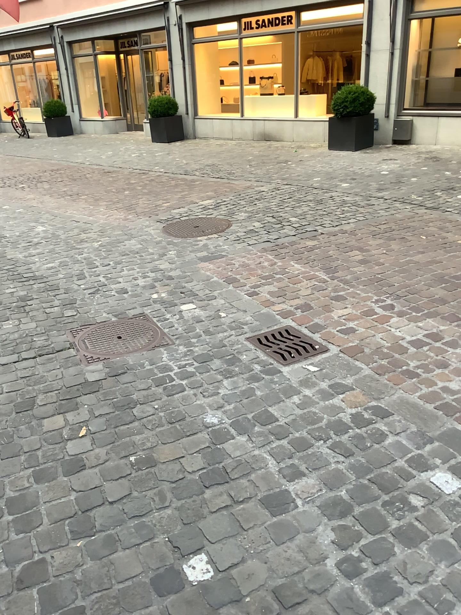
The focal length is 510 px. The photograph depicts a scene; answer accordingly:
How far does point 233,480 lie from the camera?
6.04 ft

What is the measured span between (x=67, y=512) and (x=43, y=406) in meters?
0.72

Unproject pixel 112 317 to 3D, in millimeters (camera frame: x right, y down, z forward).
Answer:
(-746, 104, 3260)

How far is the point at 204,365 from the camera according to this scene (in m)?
2.65

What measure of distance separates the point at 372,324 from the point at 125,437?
158 cm

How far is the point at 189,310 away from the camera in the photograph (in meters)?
3.34

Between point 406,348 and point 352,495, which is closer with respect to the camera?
point 352,495

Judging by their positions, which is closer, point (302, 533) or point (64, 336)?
point (302, 533)

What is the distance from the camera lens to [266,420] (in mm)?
2174

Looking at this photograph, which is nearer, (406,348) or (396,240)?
(406,348)

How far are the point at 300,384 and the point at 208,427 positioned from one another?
53 centimetres

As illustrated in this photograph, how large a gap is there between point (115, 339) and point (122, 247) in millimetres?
1938

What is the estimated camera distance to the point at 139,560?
1531 mm

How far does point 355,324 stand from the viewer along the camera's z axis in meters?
2.98

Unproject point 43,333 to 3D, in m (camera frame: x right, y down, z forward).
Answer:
(-1.11, 0.20, 3.04)

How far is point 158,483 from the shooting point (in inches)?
72.5

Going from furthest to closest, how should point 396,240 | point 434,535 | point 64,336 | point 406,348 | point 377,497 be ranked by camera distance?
point 396,240
point 64,336
point 406,348
point 377,497
point 434,535

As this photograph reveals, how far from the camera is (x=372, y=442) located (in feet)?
6.52

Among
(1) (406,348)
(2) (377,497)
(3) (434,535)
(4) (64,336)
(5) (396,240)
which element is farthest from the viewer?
(5) (396,240)

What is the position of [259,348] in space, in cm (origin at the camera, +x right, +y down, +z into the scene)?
(16, 26, 280)

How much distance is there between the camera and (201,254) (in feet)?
14.5

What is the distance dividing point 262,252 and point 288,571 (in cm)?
315

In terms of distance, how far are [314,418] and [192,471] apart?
0.59 meters
